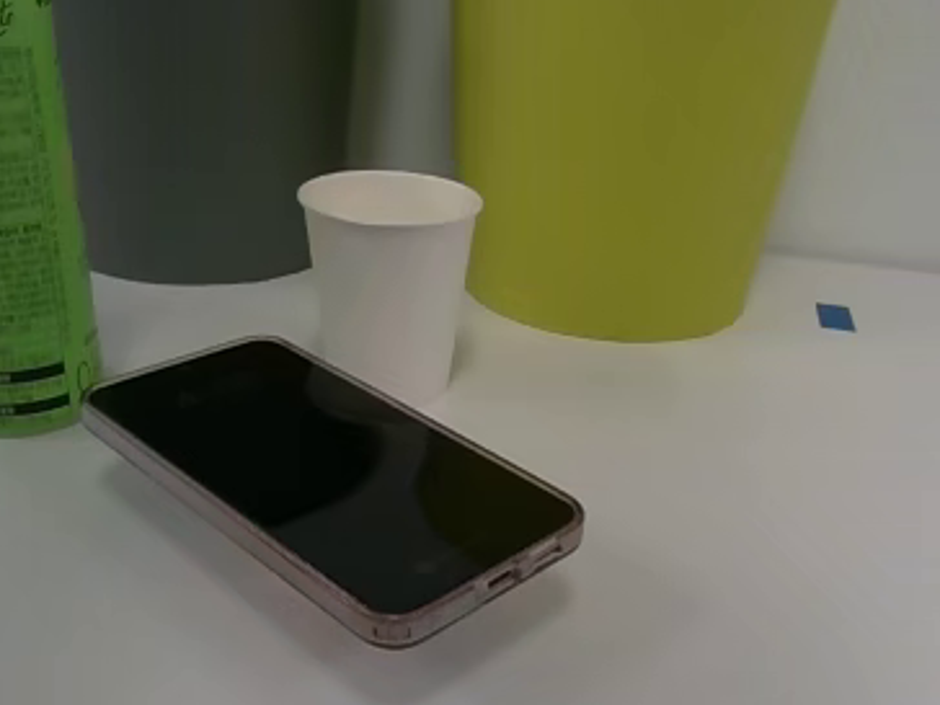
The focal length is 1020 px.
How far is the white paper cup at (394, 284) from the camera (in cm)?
40.1
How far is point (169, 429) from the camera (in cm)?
31.8
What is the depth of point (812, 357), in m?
0.509
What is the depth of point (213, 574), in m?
0.319
